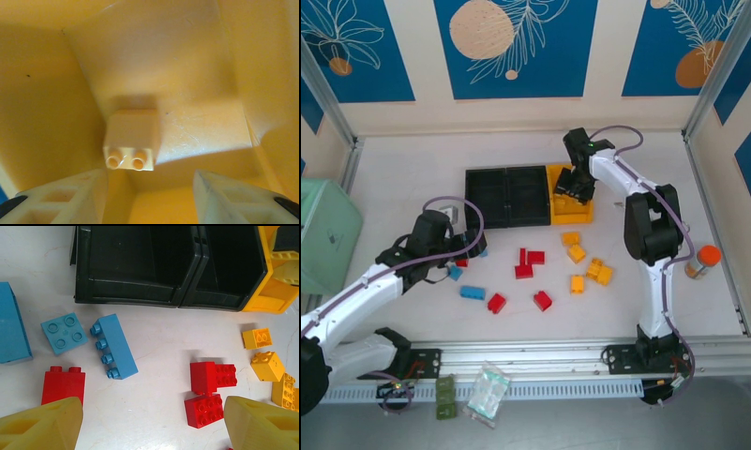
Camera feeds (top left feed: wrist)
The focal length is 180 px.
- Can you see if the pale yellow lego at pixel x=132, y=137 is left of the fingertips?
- yes
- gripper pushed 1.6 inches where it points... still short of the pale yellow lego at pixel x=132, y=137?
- no
